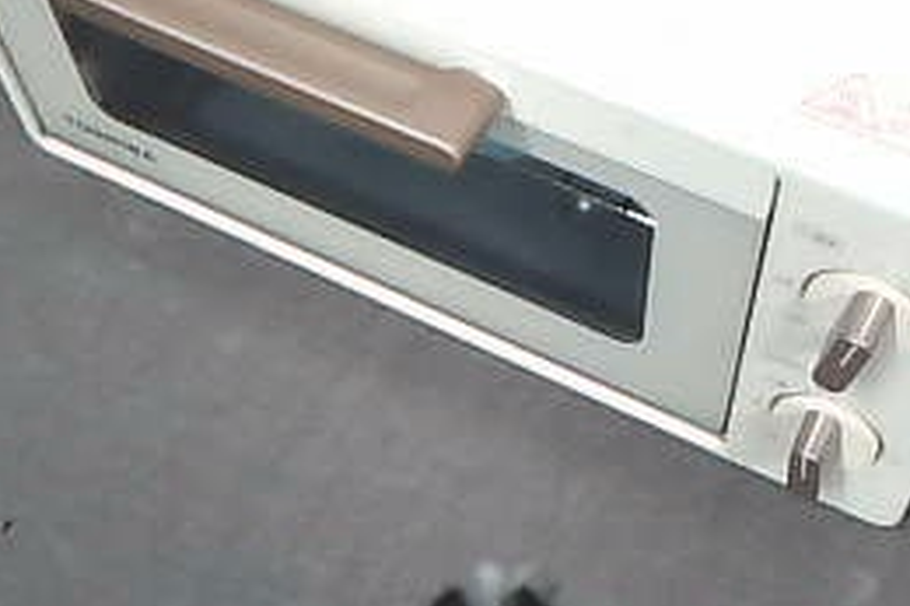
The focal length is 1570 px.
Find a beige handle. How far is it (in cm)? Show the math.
Position in the image: (278, 57)
Edge pixels: (258, 90), (290, 12)
Apparent size = sqrt((290 - 258)^2 + (90 - 12)^2) = 84 px
True size ≈ 2.5 cm
Depth = focal length * true size / apparent size = 1570 * 2.5 / 84 = 46.7 cm
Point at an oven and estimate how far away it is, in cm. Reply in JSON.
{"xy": [572, 12], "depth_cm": 42.2}
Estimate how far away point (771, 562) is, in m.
0.561
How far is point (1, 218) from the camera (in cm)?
63.9
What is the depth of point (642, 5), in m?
0.423
